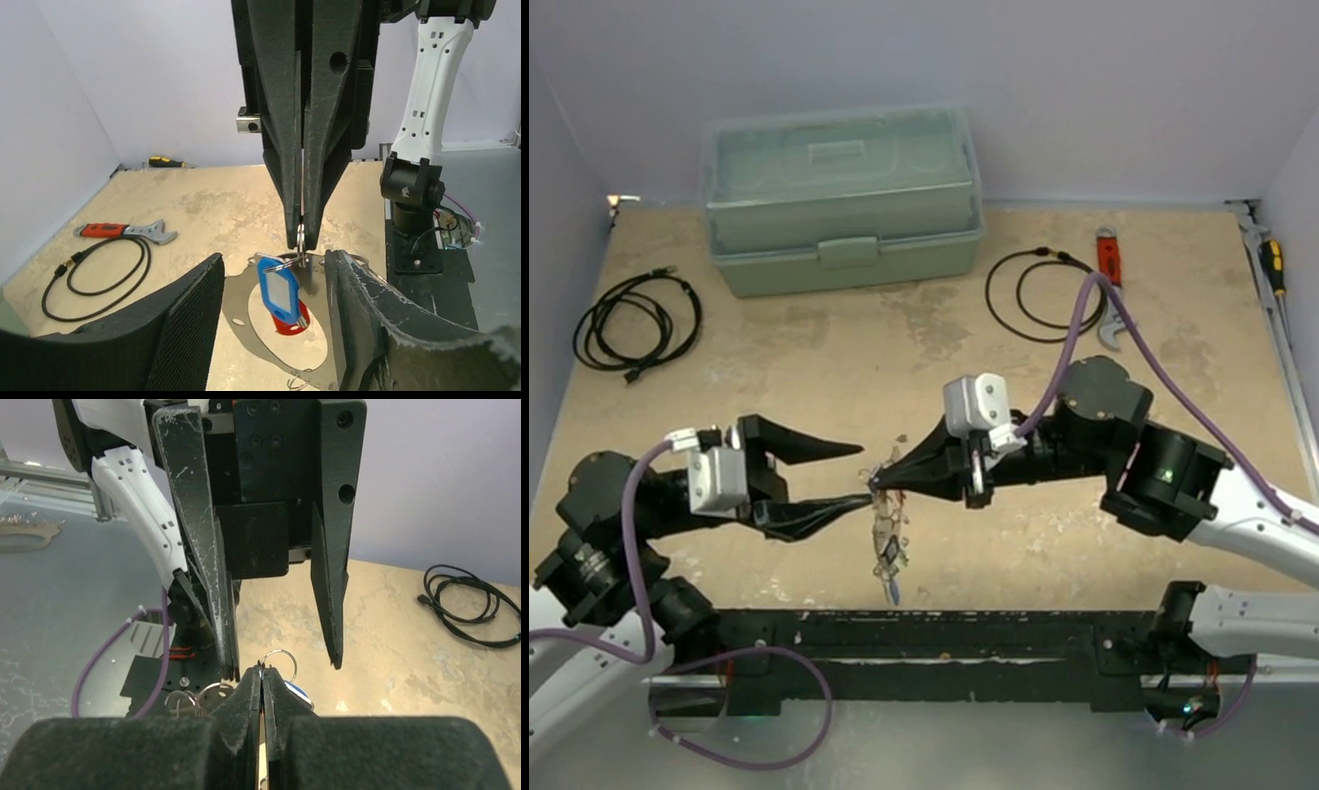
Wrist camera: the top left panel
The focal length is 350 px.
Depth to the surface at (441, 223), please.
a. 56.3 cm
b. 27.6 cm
a
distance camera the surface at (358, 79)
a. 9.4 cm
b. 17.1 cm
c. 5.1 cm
b
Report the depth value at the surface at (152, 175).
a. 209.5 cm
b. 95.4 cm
b
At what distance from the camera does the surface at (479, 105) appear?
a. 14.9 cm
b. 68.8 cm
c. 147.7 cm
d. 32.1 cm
b
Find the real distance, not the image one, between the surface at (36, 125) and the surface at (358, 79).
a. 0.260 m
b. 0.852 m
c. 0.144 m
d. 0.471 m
b
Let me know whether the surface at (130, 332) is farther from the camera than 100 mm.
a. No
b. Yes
a
